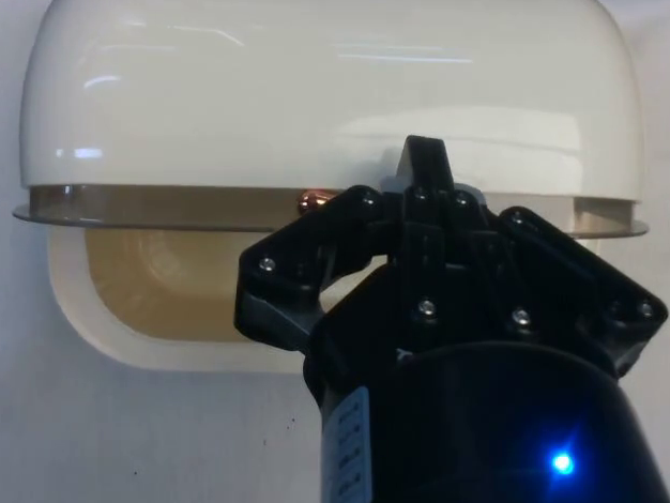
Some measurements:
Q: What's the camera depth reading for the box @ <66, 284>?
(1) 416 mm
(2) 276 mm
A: 1
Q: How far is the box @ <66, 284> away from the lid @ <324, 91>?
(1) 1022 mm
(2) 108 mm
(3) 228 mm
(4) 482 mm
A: 3
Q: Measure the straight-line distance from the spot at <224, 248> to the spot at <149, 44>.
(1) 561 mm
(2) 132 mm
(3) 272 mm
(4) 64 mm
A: 3
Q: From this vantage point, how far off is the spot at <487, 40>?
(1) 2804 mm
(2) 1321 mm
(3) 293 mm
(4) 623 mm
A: 3
